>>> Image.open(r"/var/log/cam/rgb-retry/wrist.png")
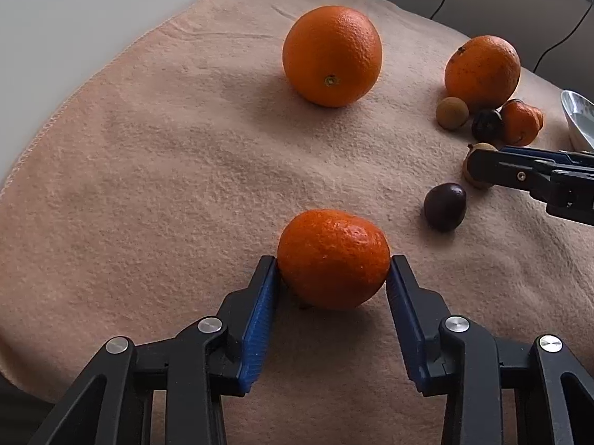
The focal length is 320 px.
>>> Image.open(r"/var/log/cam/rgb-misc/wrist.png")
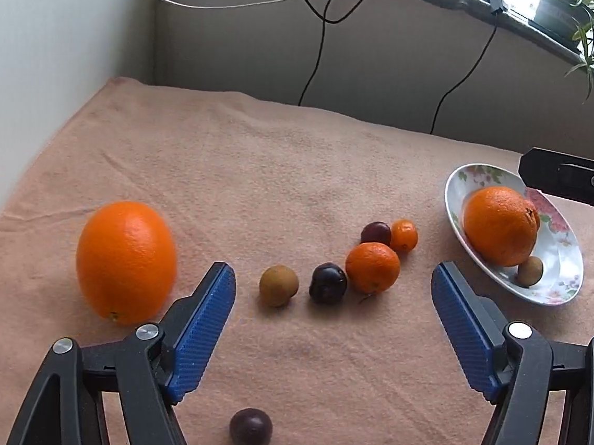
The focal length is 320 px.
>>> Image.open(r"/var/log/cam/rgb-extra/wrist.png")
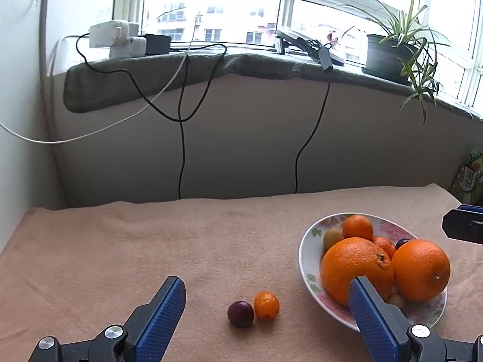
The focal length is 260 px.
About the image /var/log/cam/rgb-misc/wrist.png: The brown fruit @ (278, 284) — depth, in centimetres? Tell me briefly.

The brown fruit @ (278, 284) has a depth from the camera of 18.7 cm.

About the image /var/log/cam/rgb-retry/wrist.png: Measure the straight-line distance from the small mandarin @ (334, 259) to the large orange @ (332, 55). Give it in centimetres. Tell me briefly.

Going straight from the small mandarin @ (334, 259) to the large orange @ (332, 55) covers 11.5 cm.

